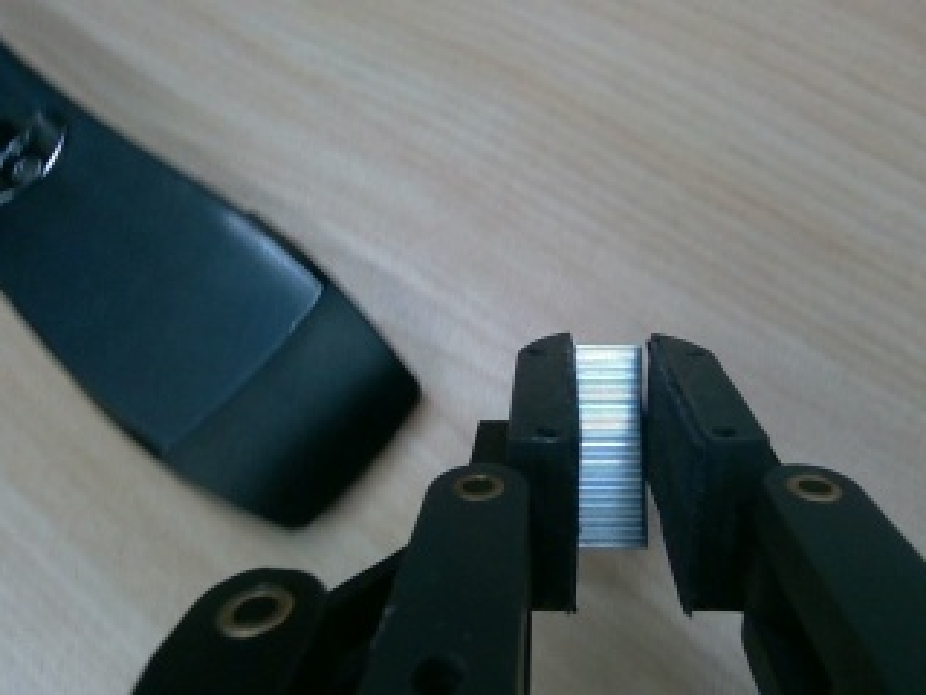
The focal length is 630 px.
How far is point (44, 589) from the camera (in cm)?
12.3
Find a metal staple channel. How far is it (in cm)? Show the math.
Pixel: (606, 363)
Edges: (609, 345), (613, 548)
Apparent size = sqrt((613 - 609)**2 + (548 - 345)**2) = 203 px
Actual size ~ 3.2 cm
Distance from the camera = focal length * actual size / apparent size = 630 * 3.2 / 203 = 9.9 cm
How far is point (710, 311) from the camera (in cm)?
14.2
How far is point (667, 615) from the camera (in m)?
0.120
